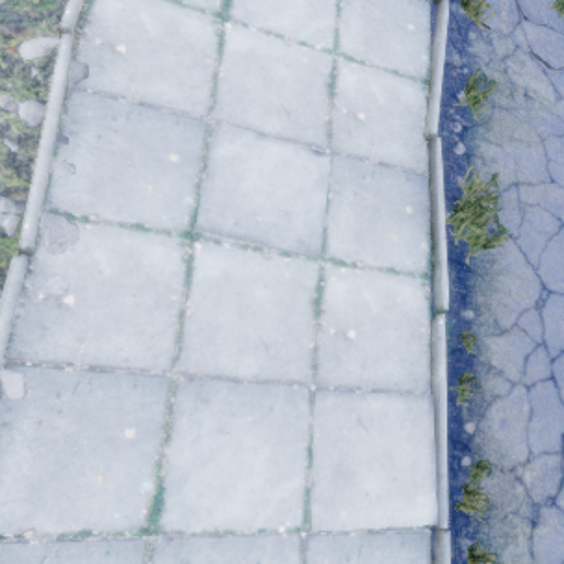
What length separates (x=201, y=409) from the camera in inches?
168

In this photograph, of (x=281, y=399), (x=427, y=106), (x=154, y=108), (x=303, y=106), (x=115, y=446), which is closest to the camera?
(x=115, y=446)

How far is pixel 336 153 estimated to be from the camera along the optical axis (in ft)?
16.7

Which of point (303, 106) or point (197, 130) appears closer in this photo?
point (197, 130)

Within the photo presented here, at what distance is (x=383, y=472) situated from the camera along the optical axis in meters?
4.41

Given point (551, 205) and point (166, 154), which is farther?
point (551, 205)

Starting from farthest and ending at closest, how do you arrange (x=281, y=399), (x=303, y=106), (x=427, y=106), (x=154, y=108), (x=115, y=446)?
1. (x=427, y=106)
2. (x=303, y=106)
3. (x=154, y=108)
4. (x=281, y=399)
5. (x=115, y=446)

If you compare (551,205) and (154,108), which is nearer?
(154,108)

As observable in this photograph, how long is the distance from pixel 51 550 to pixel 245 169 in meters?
2.83

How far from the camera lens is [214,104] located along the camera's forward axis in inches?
193

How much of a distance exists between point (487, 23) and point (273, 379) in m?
4.44

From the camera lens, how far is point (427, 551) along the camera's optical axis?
4.41 m

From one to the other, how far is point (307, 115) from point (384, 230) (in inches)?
47.1

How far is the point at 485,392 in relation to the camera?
489 centimetres

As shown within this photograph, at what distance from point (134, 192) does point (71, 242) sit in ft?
1.82

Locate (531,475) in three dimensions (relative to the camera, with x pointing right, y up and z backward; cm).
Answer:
(213, -165, -480)

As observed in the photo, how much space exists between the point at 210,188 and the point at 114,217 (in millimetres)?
713

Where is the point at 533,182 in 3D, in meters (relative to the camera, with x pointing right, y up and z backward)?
(2.57, 1.01, -5.66)

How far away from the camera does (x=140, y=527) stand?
3.99 m

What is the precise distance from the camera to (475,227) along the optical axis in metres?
4.95

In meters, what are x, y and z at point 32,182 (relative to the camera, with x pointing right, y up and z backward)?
(-1.57, 0.66, -4.23)

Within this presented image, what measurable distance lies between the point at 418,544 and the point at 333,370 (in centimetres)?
144

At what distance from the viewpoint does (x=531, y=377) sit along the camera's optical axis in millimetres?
5053
